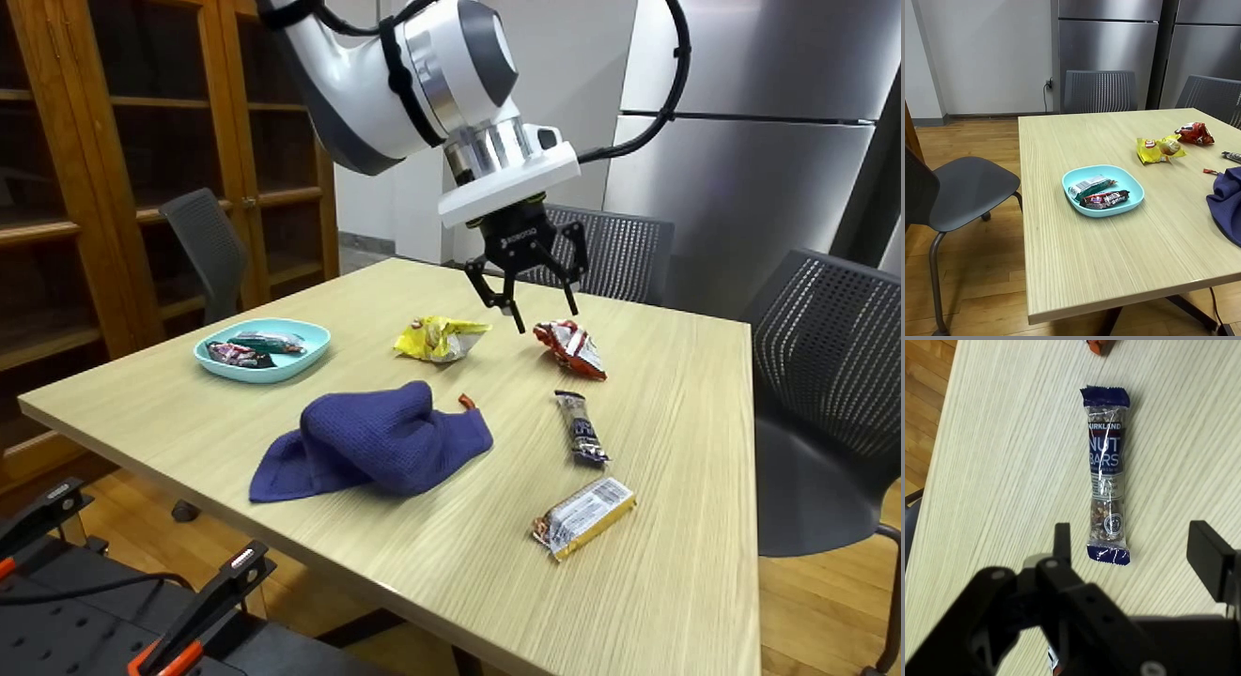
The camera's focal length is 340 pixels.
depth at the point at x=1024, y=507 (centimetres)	37.8
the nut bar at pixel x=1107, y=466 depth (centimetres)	30.1
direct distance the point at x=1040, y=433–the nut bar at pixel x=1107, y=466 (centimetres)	9.0
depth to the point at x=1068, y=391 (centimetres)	32.8
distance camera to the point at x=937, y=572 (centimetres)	45.8
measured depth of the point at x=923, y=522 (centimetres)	44.9
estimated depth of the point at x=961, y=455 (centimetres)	39.8
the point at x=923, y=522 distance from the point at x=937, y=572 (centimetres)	7.0
